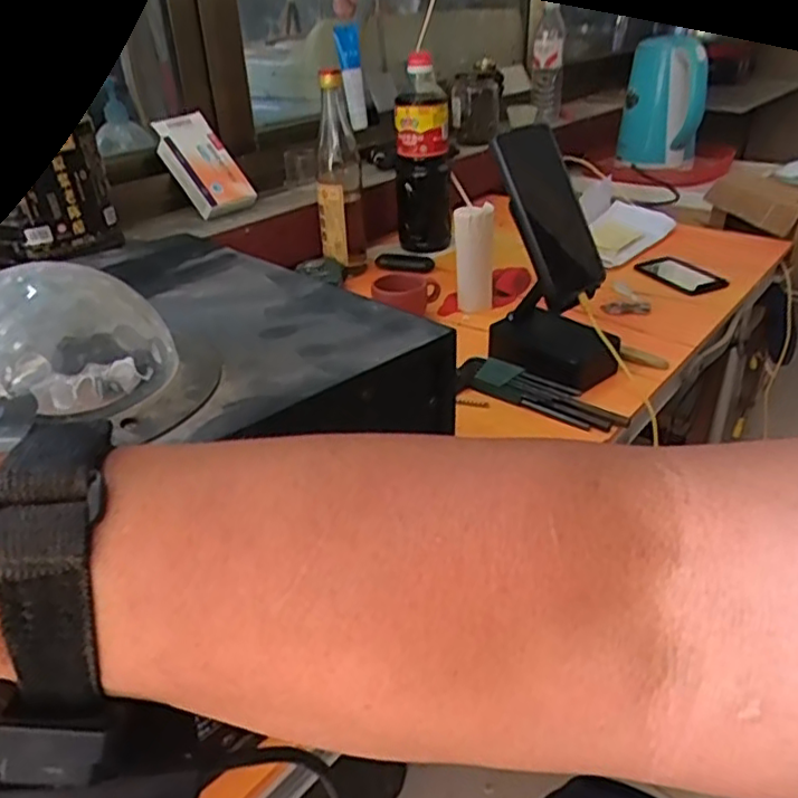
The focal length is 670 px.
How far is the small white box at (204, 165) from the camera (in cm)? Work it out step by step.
Opposite edges: (169, 118), (235, 211)
Actual size ≈ 15.1 cm
Size in pixels = √((235 - 169)² + (211 - 118)²) = 114 px
Distance = focal length × actual size / size in pixels = 670 × 15.1 / 114 = 88.7 cm
